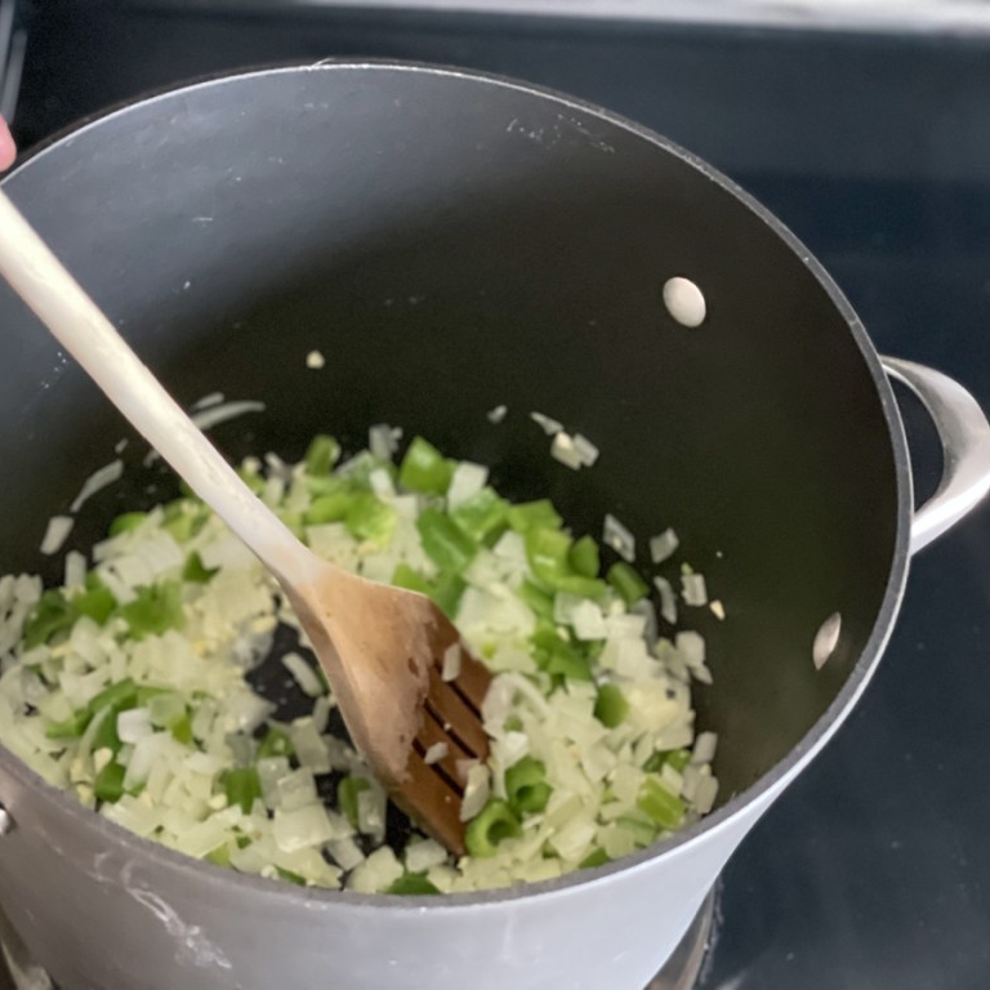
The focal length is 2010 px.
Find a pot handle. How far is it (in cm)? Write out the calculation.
Pixel: (957, 449)
Opposite edges: (937, 371), (955, 525)
Apparent size = sqrt((955 - 937)^2 + (525 - 371)^2) = 155 px
Physical size: about 3.8 cm
Distance from the camera = focal length * physical size / apparent size = 2010 * 3.8 / 155 = 49.3 cm
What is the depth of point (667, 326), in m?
0.59
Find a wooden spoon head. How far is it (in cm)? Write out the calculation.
Pixel: (400, 692)
Opposite edges: (339, 570), (465, 850)
Apparent size = sqrt((465 - 339)^2 + (850 - 570)^2) = 307 px
Physical size: about 9.0 cm
Distance from the camera = focal length * physical size / apparent size = 2010 * 9.0 / 307 = 58.9 cm
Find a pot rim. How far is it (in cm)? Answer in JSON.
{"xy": [476, 897], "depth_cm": 42.1}
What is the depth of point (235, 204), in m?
0.59
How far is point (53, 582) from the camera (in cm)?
65.2
